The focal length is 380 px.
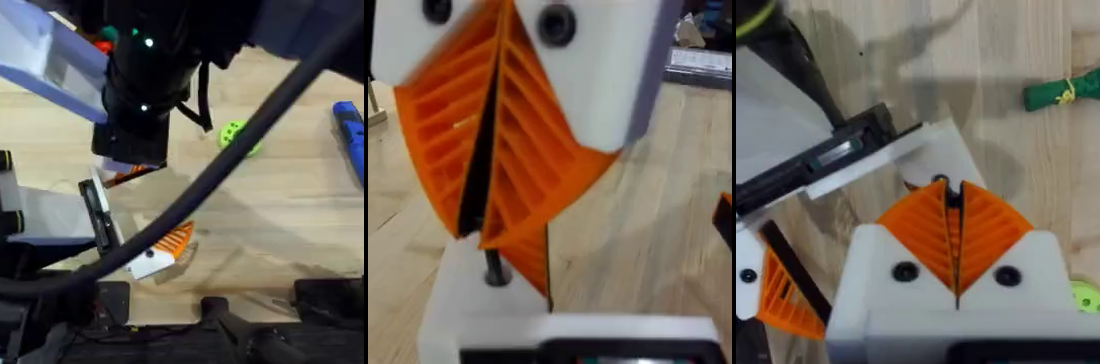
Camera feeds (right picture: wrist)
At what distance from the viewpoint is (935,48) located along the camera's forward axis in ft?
1.207

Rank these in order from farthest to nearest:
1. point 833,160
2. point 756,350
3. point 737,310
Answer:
point 756,350, point 737,310, point 833,160

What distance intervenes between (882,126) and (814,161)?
0.039m

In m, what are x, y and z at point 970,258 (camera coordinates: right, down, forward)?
(0.021, 0.031, 0.148)

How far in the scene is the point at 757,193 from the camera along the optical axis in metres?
0.209

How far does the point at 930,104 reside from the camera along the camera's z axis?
0.381 meters

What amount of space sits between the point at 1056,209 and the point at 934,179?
0.786 ft

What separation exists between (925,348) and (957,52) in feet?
1.052

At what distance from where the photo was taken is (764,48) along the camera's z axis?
0.193m

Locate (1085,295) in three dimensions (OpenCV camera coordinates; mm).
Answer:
(186, 127, 405)

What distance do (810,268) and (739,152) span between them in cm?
28.7

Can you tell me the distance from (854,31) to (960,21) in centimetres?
10.4

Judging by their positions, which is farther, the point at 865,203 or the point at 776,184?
the point at 865,203

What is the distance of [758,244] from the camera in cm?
23.1

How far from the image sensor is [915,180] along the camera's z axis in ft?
0.702

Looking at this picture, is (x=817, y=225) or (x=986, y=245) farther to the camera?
(x=817, y=225)

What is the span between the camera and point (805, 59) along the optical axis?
21.3 cm

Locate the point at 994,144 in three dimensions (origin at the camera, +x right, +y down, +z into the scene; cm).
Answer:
(8.1, -4.0, 38.9)

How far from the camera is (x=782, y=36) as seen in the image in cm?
20.2

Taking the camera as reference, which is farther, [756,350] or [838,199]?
[756,350]

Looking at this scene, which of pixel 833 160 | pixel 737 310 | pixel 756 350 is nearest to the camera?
pixel 833 160

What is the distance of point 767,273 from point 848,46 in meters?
0.232

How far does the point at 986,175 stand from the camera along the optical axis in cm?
39.7
